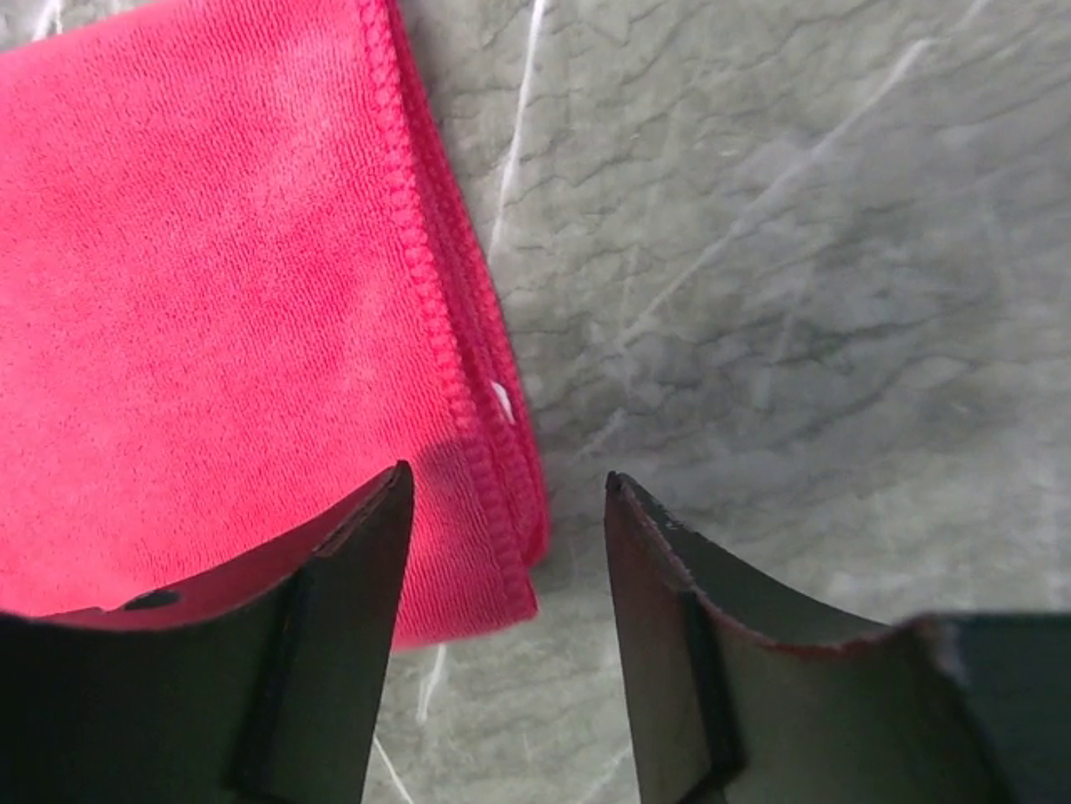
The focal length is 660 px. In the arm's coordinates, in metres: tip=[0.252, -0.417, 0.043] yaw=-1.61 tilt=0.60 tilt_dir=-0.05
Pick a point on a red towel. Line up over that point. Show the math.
Red towel: at (251, 317)
Spot straight below the gripper: (509, 463)
Error right in the picture ≈ -0.059 m
Error up in the picture ≈ 0.036 m
Picture right, in the arm's axes = (cos(yaw), sin(yaw)) = (cos(-1.61), sin(-1.61)) = (-0.039, -0.999)
Picture up, in the arm's axes = (-sin(yaw), cos(yaw)) = (0.999, -0.039)
Move = error right · picture right + error up · picture up = -0.059 · (-0.039, -0.999) + 0.036 · (0.999, -0.039) = (0.038, 0.058) m
New position = tip + move = (0.252, -0.417) + (0.038, 0.058) = (0.290, -0.359) m
Length of the move = √(0.038² + 0.058²) = 0.069 m
Already lined up (within 0.02 m)? 0.069 ≥ 0.02, so no
